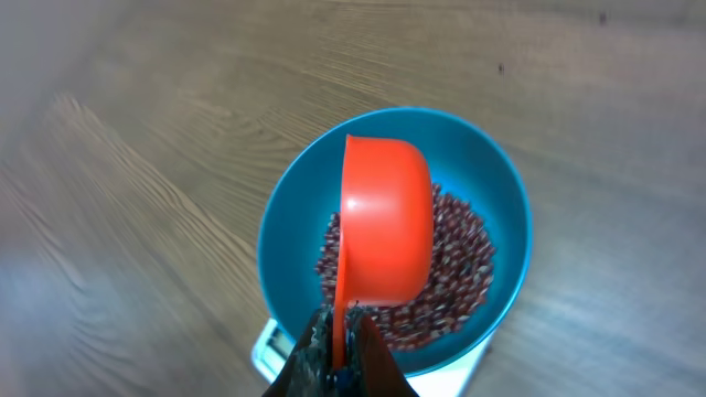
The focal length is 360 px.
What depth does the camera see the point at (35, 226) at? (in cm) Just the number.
53.9
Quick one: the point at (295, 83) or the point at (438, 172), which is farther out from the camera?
point at (295, 83)
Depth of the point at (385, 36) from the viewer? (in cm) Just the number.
43.1
